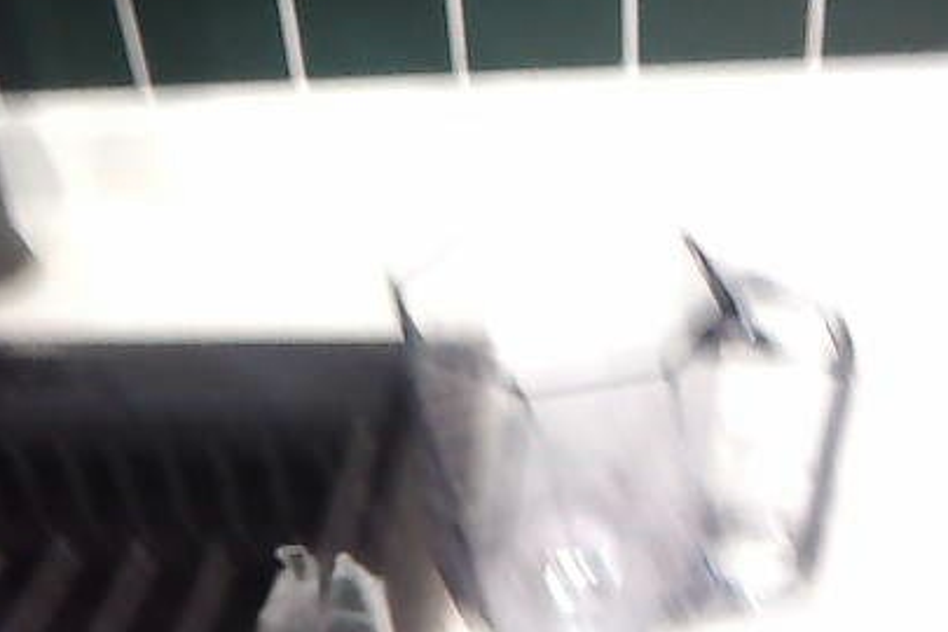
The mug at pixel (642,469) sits 25.4 centimetres from the gripper's fingertips.
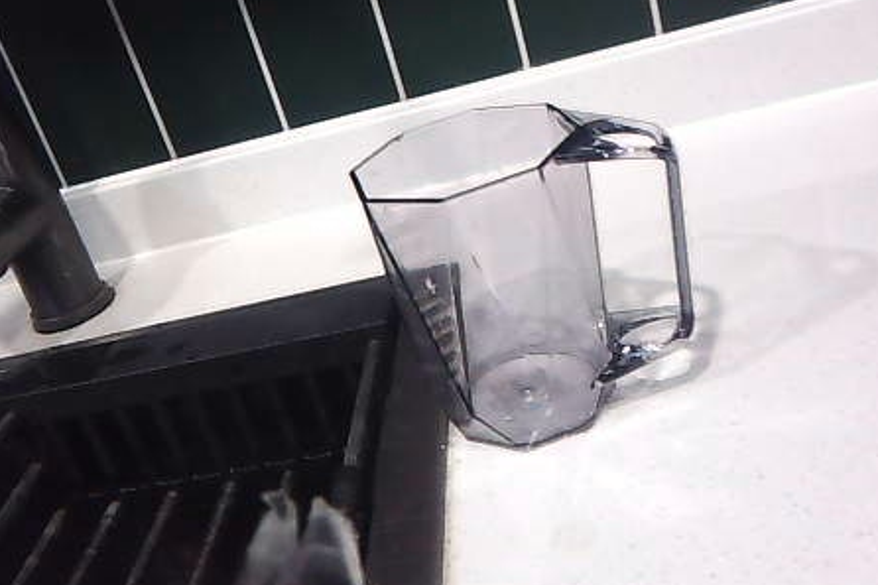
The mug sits 19.3 centimetres from the gripper's fingertips.
